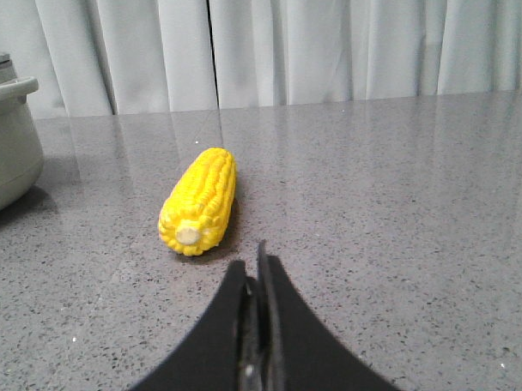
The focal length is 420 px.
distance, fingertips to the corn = 18.5 cm.
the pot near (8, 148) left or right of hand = Left.
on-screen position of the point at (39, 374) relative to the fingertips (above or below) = Below.
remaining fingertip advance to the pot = 27.0 cm.
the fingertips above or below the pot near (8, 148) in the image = Below.
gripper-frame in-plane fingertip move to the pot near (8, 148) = 22.1 cm to the left / 4.2 cm down.
